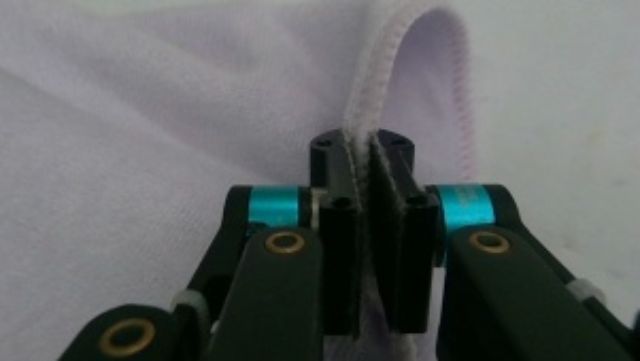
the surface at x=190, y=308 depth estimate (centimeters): 6.3
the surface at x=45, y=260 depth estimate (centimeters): 12.4
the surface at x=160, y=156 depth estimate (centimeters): 11.6
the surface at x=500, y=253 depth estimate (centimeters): 6.7
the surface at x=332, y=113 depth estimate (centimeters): 11.5
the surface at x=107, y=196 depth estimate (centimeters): 11.2
